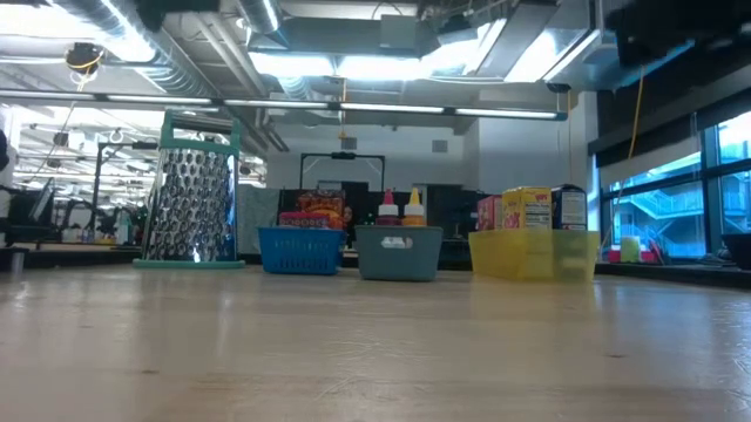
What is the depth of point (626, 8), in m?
0.299
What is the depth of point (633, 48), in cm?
39.6
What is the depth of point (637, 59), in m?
0.379
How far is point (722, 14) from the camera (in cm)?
28.0
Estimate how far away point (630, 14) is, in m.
0.299
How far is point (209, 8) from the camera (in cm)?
44.6
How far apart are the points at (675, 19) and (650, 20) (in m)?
0.017
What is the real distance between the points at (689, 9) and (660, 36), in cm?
2.4
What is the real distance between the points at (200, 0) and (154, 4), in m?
0.053
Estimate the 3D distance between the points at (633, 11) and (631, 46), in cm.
11.8
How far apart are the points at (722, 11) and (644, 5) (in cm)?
5.0
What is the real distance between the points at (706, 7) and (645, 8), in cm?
4.3
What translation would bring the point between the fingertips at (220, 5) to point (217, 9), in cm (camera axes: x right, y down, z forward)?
-0.3, 0.5, 0.0
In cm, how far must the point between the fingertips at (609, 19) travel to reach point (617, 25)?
0.9
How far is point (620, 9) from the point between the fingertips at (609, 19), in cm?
0.9
